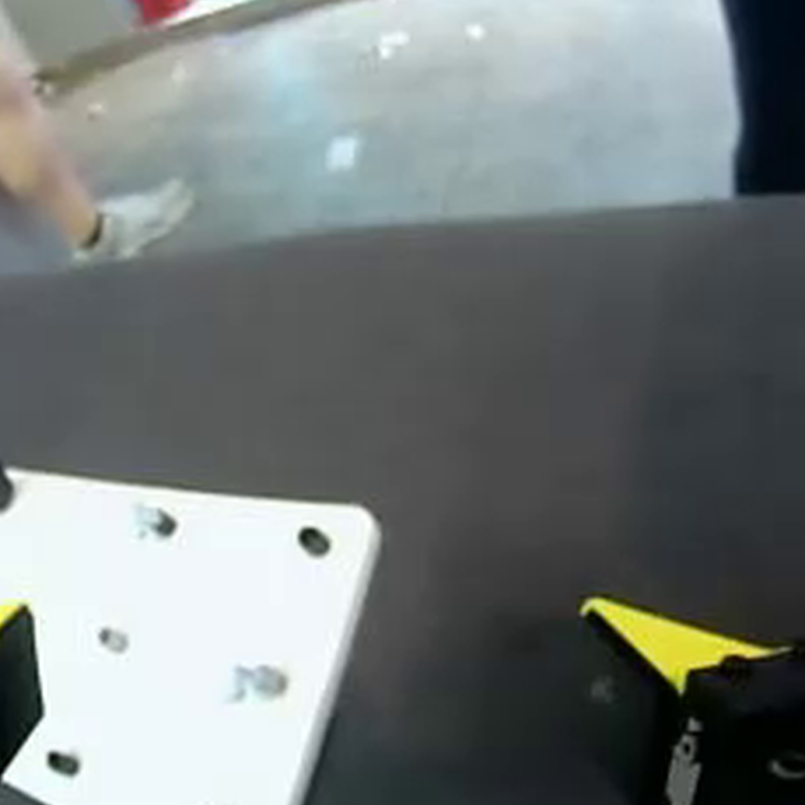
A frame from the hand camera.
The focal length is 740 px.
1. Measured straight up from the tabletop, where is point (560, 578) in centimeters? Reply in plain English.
It's 0.0 centimetres up.
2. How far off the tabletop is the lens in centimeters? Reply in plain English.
It's 25.4 centimetres up.
